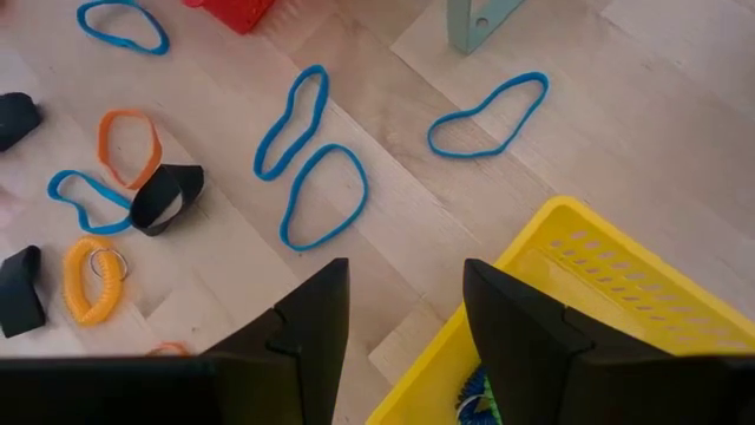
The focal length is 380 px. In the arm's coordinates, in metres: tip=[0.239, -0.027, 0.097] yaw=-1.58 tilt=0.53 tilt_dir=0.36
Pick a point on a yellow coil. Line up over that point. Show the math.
Yellow coil: at (87, 313)
Spot straight below the gripper: (436, 268)
Gap right in the picture ≈ -0.224 m
Gap up in the picture ≈ -0.030 m
Picture right, in the arm's axes = (cos(yaw), sin(yaw)) = (cos(-1.58), sin(-1.58)) = (-0.009, -1.000)
Picture up, in the arm's axes = (-sin(yaw), cos(yaw)) = (1.000, -0.009)
Move = gap right · picture right + gap up · picture up = -0.224 · (-0.009, -1.000) + (-0.030) · (1.000, -0.009) = (-0.028, 0.224) m
Target = tip + move = (0.239, -0.027) + (-0.028, 0.224) = (0.211, 0.197) m
Length of the move = √((-0.028)² + 0.224²) = 0.226 m
Lined up already (within 0.02 m)? 0.226 ≥ 0.02, so no
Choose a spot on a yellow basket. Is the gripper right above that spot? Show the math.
Yellow basket: at (570, 254)
Spot straight below the gripper: (436, 268)
Gap right in the picture ≈ 0.067 m
Gap up in the picture ≈ 0.007 m
Picture right, in the arm's axes = (cos(yaw), sin(yaw)) = (cos(-1.58), sin(-1.58)) = (-0.009, -1.000)
Picture up, in the arm's axes = (-sin(yaw), cos(yaw)) = (1.000, -0.009)
Move = gap right · picture right + gap up · picture up = 0.067 · (-0.009, -1.000) + 0.007 · (1.000, -0.009) = (0.006, -0.067) m
Target = tip + move = (0.239, -0.027) + (0.006, -0.067) = (0.245, -0.094) m
Length of the move = √(0.006² + (-0.067)²) = 0.067 m
Lined up (within 0.02 m)? 0.067 ≥ 0.02, so no
